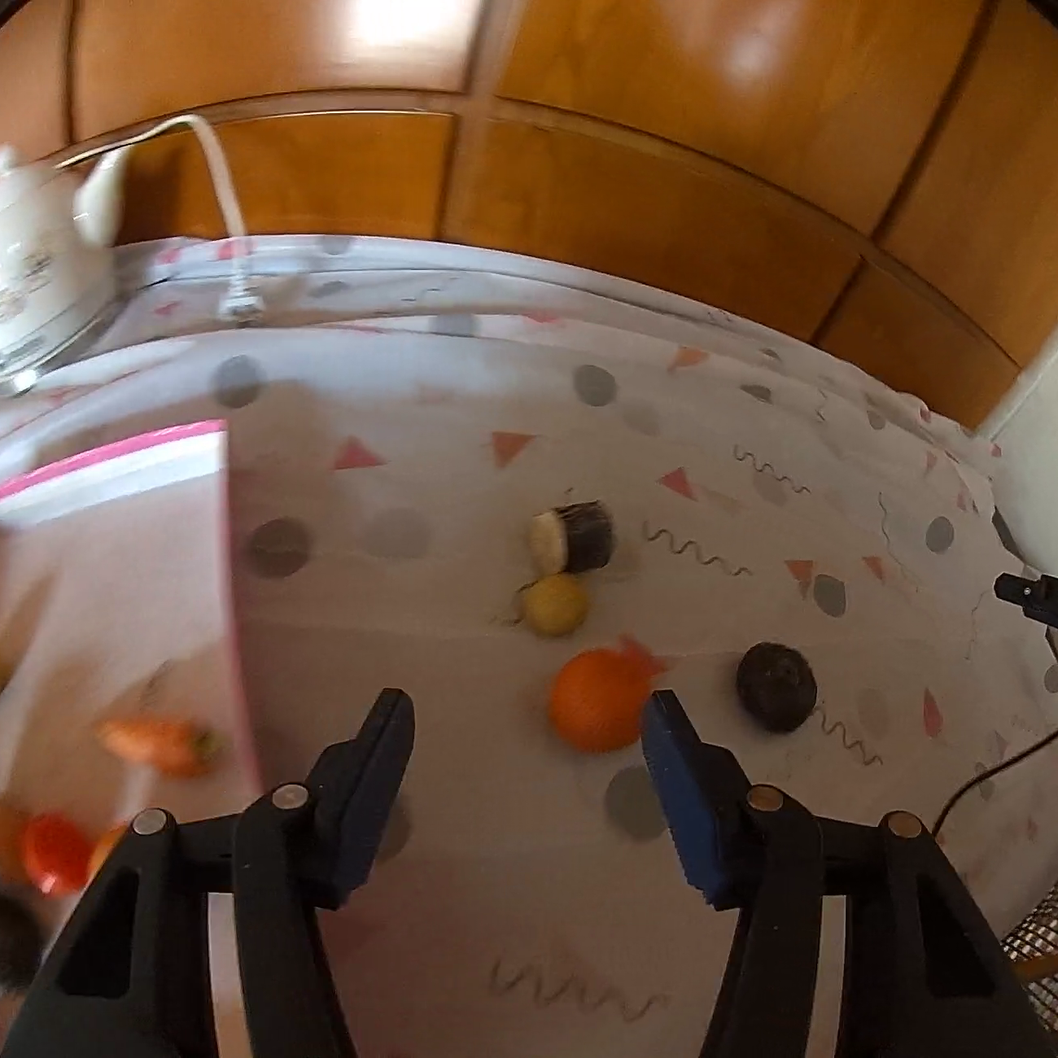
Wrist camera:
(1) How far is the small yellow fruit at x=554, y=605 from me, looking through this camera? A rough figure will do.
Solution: 20 cm
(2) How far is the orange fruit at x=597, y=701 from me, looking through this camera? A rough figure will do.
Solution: 17 cm
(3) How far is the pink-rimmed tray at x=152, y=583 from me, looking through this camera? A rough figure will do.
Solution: 17 cm
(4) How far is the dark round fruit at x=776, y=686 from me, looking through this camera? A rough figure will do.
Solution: 20 cm
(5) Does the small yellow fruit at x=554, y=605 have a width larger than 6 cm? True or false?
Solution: False
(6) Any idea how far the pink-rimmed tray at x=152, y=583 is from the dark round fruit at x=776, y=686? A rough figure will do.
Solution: 28 cm
